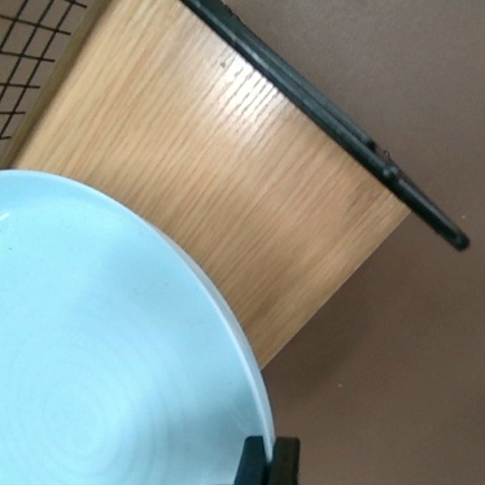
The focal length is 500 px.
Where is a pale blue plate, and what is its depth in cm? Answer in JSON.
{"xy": [59, 390], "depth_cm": 20.0}
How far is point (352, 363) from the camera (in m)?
0.419
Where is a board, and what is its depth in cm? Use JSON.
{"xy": [214, 208], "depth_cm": 22.3}
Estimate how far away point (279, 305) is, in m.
0.236
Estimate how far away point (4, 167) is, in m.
0.226
